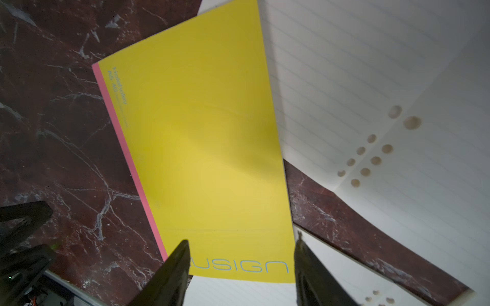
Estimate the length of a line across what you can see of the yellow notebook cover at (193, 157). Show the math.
Actual span ≈ 21.6 cm
Edges: (173, 27), (213, 277)
Span in pixels = √((213 − 173)² + (277 − 27)²) = 253 px
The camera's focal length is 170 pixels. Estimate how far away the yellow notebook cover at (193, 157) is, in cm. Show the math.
Depth = focal length × actual span ÷ span in pixels = 170 × 21.6 ÷ 253 = 14.5 cm
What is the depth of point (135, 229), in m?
0.201
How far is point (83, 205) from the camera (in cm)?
21.2
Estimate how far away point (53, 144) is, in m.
0.195
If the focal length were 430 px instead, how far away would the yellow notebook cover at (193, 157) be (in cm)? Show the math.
Depth = focal length × actual span ÷ span in pixels = 430 × 21.6 ÷ 253 = 36.7 cm
